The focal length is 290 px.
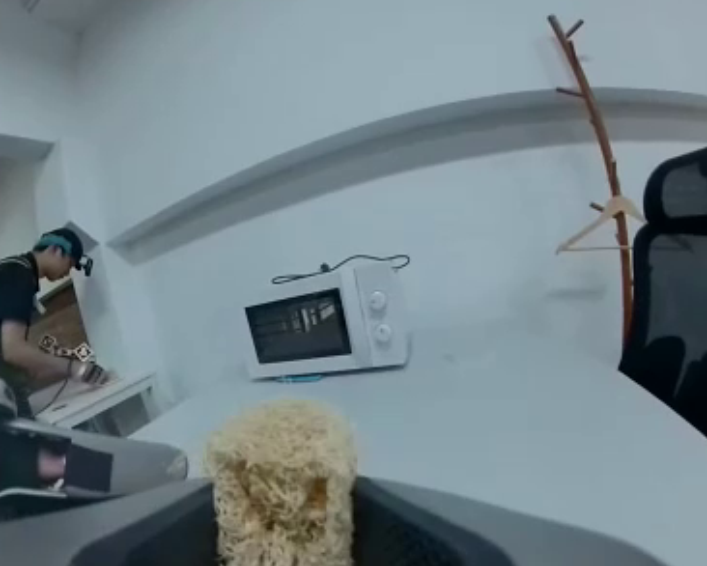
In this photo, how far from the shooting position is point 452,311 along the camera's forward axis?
1131 mm

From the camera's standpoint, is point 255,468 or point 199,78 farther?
point 199,78

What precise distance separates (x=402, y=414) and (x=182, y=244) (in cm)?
134.5

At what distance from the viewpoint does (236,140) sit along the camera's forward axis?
1090 mm

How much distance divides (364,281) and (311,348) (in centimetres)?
21.5

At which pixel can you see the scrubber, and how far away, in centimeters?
(282, 501), 8.1 centimeters

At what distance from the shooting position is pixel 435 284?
1137mm

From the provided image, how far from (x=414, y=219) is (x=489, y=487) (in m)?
0.988

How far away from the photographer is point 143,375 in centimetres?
111.6

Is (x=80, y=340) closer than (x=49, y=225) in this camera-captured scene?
No

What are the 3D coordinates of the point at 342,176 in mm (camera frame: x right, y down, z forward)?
(-34, -427, 1178)

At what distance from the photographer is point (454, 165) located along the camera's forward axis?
110.4cm

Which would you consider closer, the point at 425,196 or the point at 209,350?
the point at 425,196

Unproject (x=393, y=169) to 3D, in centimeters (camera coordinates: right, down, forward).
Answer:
(16.0, -44.0, 114.3)

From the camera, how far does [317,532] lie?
0.263 ft

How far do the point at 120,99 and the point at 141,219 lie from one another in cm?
73.7

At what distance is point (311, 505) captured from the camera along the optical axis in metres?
0.083

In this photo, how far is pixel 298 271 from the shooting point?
1.227 meters
